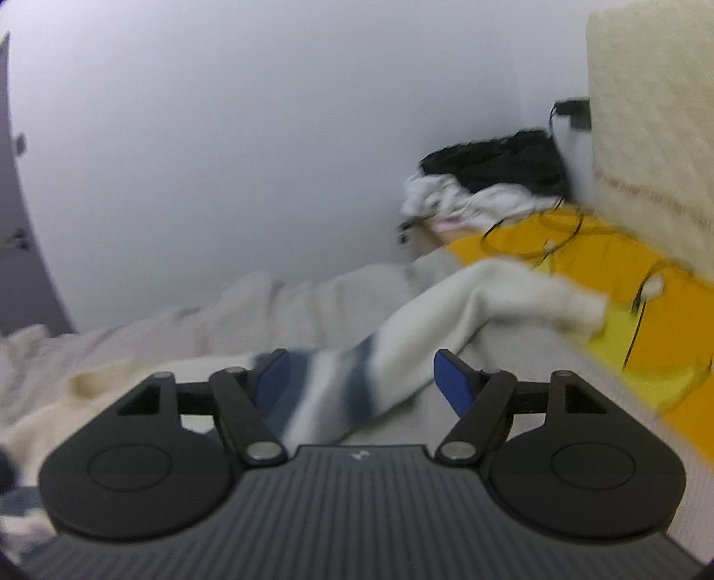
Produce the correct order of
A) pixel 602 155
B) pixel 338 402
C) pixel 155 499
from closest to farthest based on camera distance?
pixel 155 499
pixel 338 402
pixel 602 155

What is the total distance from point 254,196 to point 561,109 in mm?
949

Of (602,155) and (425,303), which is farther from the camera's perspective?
(602,155)

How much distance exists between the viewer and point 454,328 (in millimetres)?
348

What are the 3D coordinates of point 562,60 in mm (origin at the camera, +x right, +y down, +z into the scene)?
(572, -637, 679)

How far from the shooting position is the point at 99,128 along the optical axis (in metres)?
0.801

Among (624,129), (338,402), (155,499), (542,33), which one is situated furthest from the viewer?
(542,33)

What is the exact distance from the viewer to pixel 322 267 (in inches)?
41.73

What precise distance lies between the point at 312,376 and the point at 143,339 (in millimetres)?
415

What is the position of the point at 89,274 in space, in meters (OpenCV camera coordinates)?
(-1.116, -0.025, 1.010)

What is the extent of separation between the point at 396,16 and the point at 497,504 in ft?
3.591

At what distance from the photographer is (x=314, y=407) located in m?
0.331

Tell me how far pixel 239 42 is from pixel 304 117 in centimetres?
33.0

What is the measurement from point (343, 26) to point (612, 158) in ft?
2.600

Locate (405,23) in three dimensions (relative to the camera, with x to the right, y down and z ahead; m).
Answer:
(0.122, -0.764, 0.773)

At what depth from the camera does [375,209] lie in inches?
39.36

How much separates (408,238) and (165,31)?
1.073 metres

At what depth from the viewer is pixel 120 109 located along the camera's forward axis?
0.788 m

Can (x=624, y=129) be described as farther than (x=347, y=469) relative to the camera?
Yes

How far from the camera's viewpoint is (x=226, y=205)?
958 mm

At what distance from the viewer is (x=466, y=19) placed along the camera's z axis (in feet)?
2.524

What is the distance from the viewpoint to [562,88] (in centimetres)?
72.9

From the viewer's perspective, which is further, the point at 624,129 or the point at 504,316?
the point at 624,129
